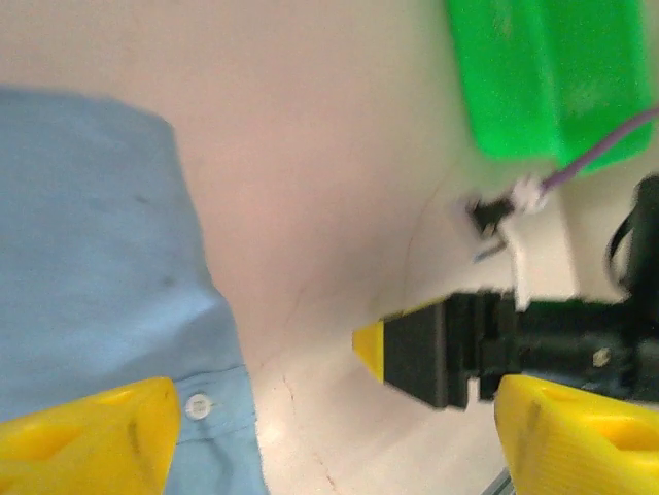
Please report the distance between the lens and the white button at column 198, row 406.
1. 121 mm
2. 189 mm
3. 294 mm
2
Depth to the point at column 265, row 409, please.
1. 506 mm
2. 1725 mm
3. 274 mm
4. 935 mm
3
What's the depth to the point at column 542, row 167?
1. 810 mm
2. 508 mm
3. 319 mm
2
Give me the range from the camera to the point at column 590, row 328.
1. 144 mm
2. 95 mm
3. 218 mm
3
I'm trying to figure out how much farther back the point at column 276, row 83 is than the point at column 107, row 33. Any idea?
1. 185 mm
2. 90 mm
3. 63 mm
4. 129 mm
3
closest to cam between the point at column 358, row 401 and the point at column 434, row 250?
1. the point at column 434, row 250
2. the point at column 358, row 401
2
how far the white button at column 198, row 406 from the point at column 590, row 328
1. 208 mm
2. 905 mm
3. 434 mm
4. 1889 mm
1
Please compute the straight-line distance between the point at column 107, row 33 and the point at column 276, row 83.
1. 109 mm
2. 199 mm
1
